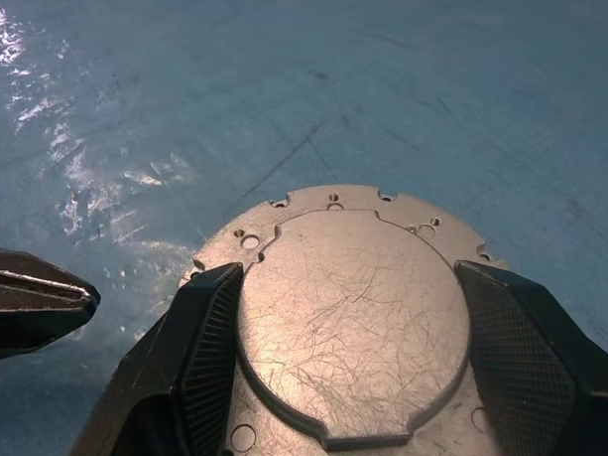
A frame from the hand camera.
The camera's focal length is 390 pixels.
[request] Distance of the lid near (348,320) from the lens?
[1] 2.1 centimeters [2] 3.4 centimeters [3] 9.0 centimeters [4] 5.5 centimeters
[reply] [3] 9.0 centimeters
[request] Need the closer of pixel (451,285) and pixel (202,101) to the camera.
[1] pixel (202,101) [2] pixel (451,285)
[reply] [2] pixel (451,285)
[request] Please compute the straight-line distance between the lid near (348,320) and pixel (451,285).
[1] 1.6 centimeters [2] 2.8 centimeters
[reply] [2] 2.8 centimeters
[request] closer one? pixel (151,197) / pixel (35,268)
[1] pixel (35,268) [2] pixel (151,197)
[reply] [1] pixel (35,268)
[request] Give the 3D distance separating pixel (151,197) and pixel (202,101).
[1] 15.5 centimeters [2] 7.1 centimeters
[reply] [2] 7.1 centimeters
